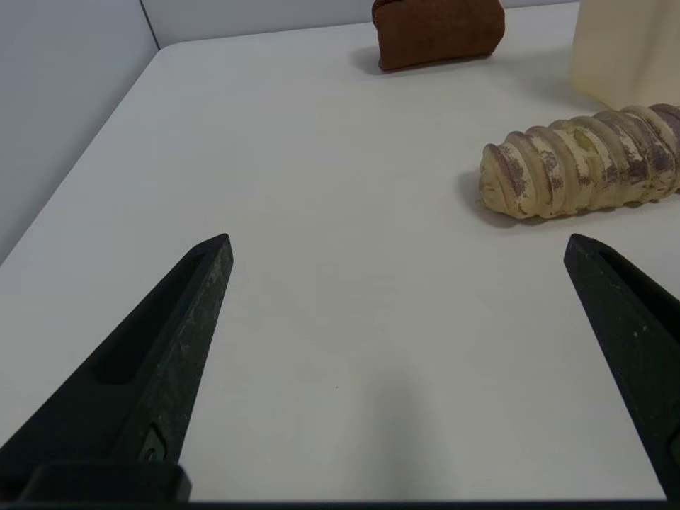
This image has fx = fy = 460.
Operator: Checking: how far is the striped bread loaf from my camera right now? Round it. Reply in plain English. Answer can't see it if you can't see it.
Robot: About 0.26 m from the camera.
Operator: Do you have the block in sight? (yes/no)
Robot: Yes
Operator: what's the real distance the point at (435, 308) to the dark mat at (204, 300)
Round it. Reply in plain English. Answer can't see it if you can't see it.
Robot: can't see it
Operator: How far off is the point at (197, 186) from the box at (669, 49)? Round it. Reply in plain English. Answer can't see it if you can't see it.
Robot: I'd say 0.36 m.
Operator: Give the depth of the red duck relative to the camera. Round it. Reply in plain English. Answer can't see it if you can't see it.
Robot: can't see it
